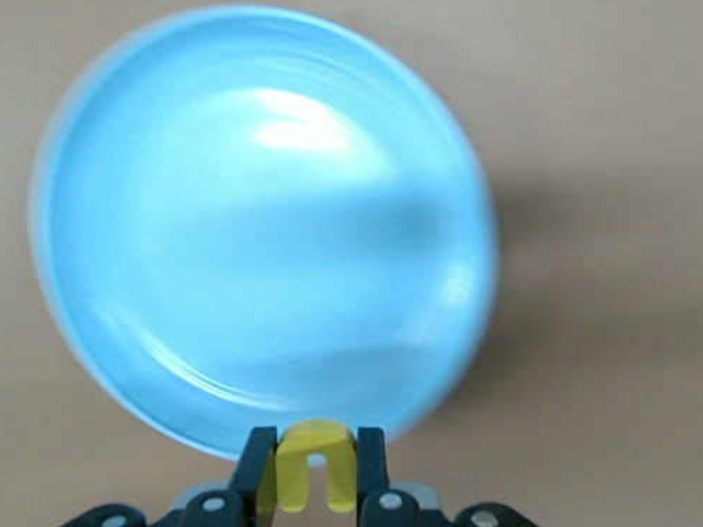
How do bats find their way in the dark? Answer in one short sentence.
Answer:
Many bats make high-pitched sounds and listen for the echoes.
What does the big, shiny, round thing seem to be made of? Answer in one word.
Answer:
Plastic
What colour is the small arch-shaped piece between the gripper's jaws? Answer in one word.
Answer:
Yellow
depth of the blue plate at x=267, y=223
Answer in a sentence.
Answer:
The depth is 243 mm.
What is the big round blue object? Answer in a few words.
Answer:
A plate or shallow bowl
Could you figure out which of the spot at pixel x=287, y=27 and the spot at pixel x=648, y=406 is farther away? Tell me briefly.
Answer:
the spot at pixel x=648, y=406
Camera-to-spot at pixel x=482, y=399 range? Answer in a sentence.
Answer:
I'd say 260 mm.
